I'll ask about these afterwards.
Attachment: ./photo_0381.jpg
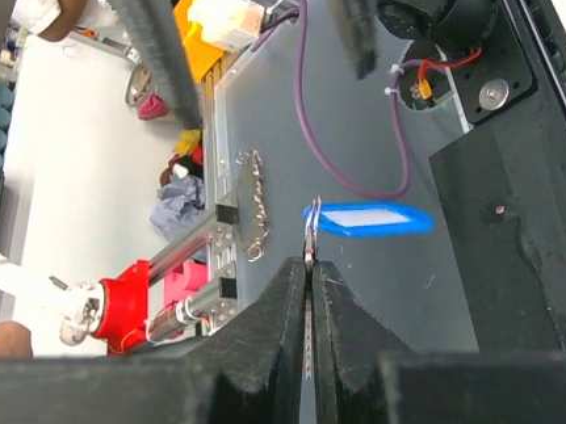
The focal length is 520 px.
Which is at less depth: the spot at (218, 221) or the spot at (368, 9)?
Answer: The spot at (368, 9).
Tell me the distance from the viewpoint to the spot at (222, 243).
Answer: 31.6 inches.
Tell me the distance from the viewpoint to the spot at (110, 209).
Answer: 93.3 inches.
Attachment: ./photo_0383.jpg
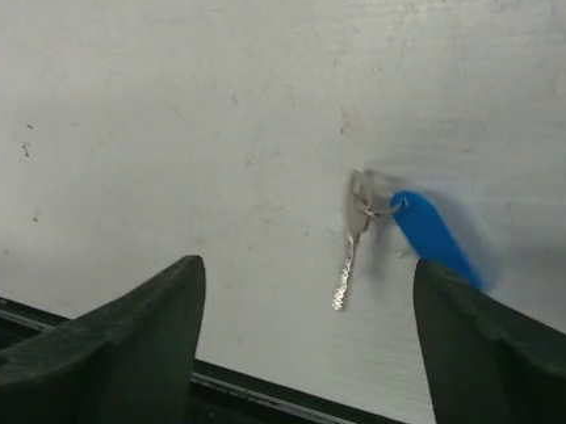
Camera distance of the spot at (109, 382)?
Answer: 3.2 inches.
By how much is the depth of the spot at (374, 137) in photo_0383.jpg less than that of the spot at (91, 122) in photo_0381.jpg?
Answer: 91.1 inches.
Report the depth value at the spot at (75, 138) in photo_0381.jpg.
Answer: 95.3 inches.
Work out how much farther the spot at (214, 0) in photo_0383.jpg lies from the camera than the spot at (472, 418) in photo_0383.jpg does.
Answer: 4.9 inches.
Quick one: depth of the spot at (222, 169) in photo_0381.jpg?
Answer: 34.2 inches.
